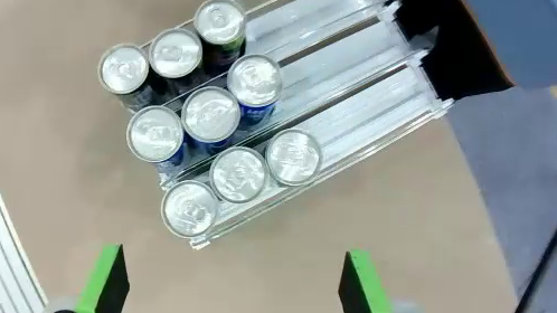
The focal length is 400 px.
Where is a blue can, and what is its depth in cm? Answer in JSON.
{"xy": [254, 74], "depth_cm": 36.8}
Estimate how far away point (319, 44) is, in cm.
51.3
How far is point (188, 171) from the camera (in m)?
0.48
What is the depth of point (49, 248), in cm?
48.9
